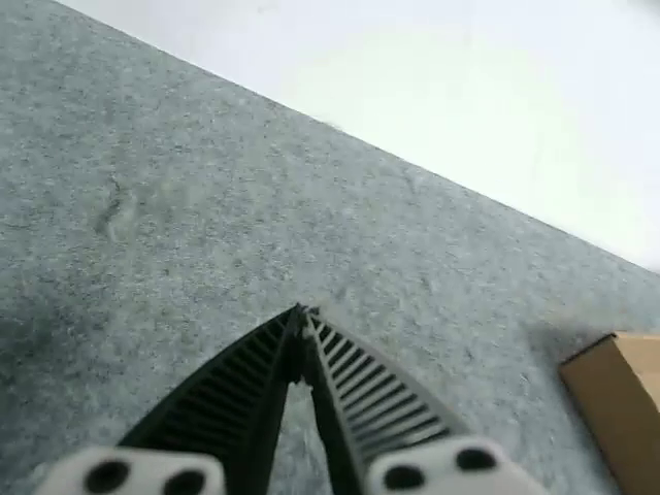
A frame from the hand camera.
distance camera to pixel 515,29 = 369 mm
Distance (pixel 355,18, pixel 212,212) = 204 mm
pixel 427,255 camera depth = 366 mm
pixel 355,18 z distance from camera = 377 mm
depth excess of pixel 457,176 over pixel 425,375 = 184 mm
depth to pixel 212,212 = 301 mm
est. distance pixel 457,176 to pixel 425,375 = 247 mm
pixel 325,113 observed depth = 435 mm
